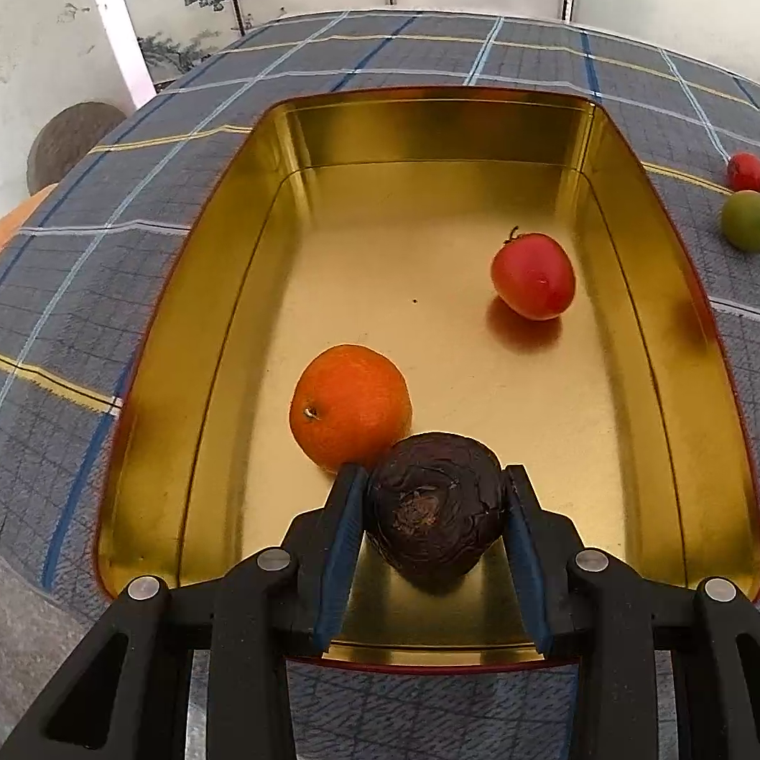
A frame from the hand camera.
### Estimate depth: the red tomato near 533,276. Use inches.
Roughly 6.2 in.

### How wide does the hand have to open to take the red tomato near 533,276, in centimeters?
Roughly 3.4 cm.

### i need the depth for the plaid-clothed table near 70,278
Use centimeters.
Roughly 20.5 cm.

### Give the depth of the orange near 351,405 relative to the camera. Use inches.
Roughly 4.8 in.

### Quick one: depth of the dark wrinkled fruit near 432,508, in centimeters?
Roughly 10.0 cm.

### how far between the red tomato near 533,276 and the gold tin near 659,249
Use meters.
Roughly 0.051 m.

